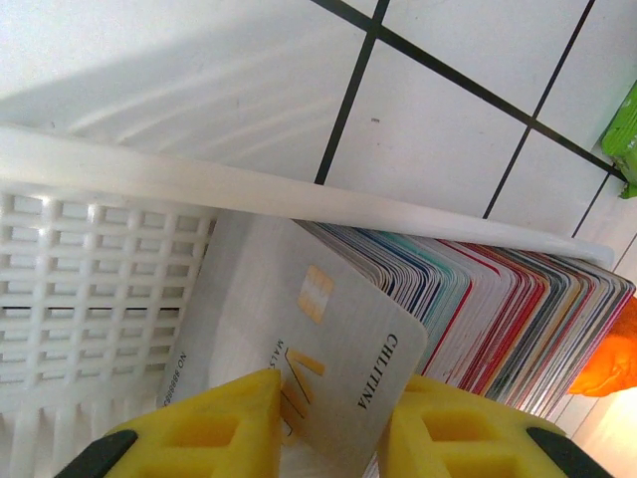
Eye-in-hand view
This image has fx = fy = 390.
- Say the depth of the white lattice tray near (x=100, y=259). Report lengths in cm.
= 10.5
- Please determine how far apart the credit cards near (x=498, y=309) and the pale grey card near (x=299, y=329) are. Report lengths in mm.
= 64
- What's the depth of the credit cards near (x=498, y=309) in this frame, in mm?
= 116
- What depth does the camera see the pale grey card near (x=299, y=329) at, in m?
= 0.088
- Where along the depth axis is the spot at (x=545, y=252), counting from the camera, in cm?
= 15.0
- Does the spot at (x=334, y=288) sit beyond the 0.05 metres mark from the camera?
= Yes
